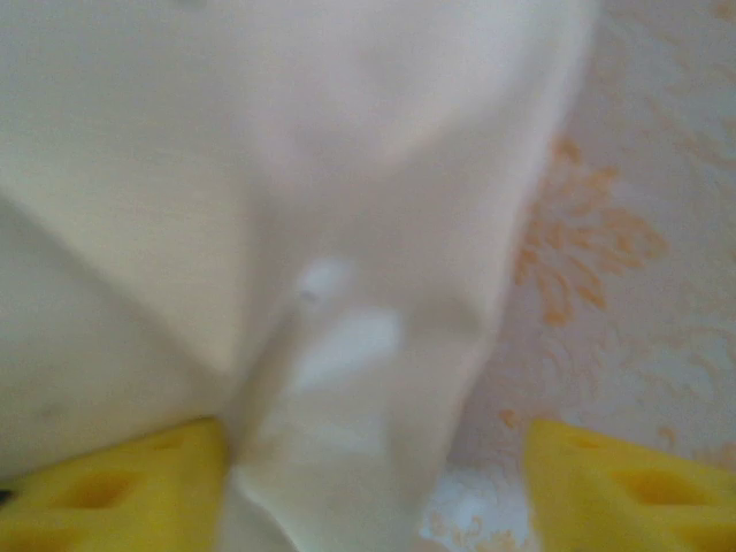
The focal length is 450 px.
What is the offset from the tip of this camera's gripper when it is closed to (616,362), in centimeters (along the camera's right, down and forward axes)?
(7.0, -0.9, 3.5)

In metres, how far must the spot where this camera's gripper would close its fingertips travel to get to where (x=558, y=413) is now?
0.079

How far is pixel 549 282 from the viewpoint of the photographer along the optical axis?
136 millimetres

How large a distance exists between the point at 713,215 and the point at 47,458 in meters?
0.148

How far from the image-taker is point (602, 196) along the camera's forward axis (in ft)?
0.396

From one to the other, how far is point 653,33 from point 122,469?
0.464 feet

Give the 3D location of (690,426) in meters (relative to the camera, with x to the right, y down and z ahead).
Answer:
(0.085, 0.041, 0.120)

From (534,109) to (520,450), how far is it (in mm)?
113

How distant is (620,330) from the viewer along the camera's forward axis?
126 millimetres

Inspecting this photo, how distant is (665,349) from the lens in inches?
4.70

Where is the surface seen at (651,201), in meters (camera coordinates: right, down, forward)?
(0.071, -0.018, 0.113)

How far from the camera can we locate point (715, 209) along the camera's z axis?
4.13 inches

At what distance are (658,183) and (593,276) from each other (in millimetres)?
29

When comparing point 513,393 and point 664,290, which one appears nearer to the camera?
point 664,290

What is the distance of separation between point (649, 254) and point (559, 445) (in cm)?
6.5

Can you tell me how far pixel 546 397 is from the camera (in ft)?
0.478

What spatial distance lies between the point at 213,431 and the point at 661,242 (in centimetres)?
11.5

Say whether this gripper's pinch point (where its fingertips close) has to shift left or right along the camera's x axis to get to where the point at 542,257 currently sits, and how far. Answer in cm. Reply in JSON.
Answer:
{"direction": "right", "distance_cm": 5.1}

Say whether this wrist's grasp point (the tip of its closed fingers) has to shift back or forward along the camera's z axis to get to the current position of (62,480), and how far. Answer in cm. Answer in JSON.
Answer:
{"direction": "back", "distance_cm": 2.5}

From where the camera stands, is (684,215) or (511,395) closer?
(684,215)

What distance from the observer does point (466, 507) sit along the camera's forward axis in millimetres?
180

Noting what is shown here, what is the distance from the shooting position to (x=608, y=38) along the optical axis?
11.1 cm

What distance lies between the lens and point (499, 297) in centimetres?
14.3

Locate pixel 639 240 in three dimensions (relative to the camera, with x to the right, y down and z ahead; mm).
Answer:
(70, -8, 117)

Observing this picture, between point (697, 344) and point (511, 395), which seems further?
point (511, 395)
